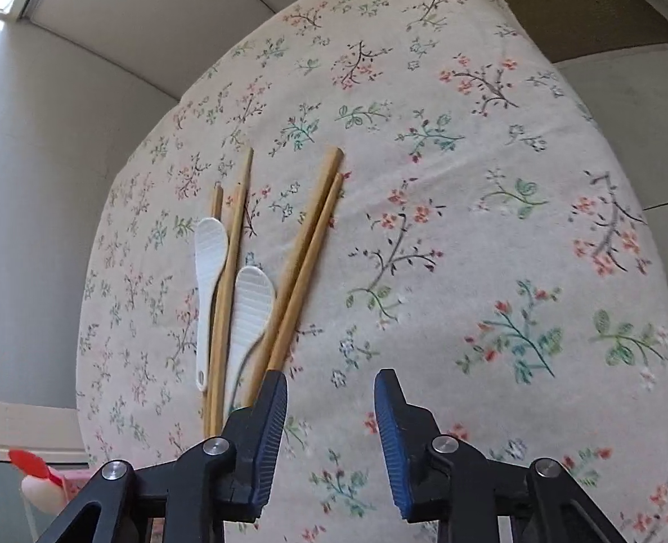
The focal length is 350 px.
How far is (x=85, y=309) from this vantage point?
1.355ft

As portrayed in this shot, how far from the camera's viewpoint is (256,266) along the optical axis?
0.248 m

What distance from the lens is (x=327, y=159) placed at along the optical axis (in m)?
0.232

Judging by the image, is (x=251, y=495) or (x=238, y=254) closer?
(x=251, y=495)

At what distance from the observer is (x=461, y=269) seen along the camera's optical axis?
0.165 m

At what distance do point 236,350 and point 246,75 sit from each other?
28.1cm

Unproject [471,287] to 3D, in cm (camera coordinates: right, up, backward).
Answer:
(6.7, -0.7, -15.9)

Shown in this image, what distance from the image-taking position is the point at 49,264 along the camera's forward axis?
491 millimetres

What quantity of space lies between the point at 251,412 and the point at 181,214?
285mm

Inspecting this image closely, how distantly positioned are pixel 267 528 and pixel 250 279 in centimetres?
18.1

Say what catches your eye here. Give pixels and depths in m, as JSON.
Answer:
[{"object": "floral cloth", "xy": [484, 261], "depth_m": 0.159}]

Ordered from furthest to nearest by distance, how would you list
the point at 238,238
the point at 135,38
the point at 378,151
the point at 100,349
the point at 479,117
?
the point at 135,38, the point at 100,349, the point at 238,238, the point at 378,151, the point at 479,117

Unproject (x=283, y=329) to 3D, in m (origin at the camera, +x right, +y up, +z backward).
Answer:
(-0.031, -0.036, -0.212)

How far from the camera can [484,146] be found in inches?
6.76

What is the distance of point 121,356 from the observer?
13.54 inches

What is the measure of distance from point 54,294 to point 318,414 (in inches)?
23.46

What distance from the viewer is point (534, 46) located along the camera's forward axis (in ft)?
0.566
